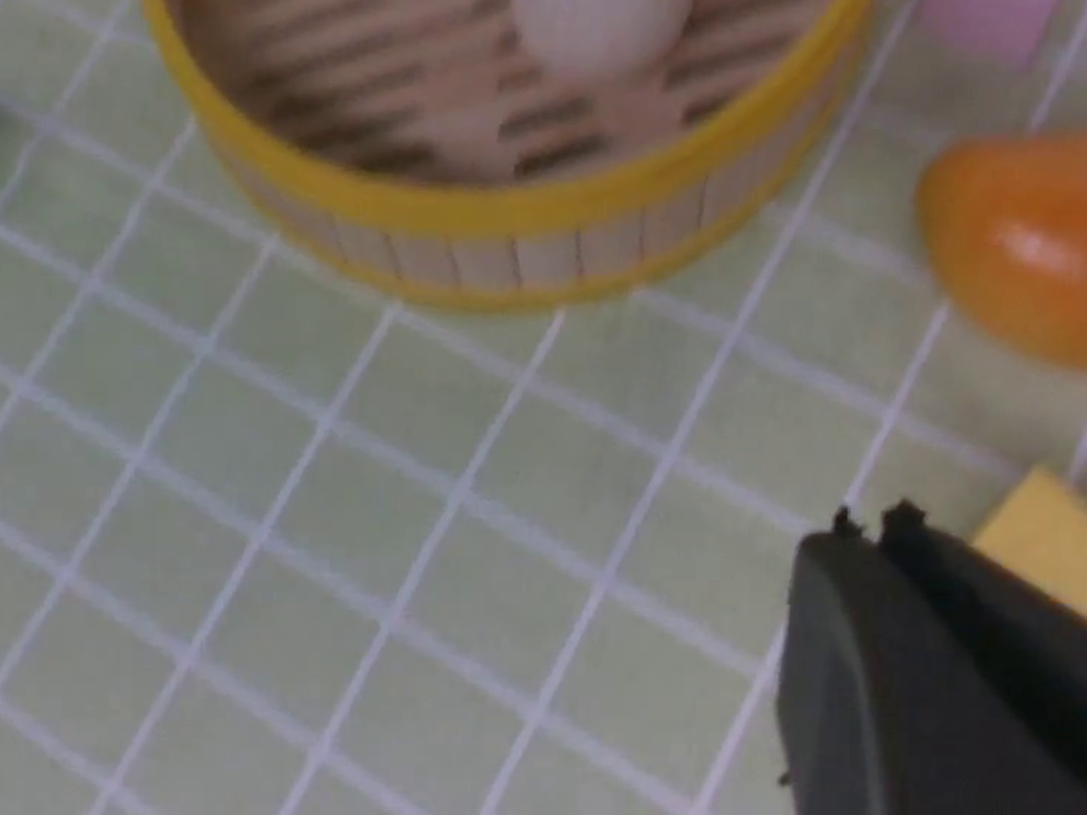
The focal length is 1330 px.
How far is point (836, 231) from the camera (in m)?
0.410
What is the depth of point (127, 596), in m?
0.417
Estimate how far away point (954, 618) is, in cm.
9.5
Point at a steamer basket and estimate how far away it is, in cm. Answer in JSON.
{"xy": [492, 188], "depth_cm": 39.2}
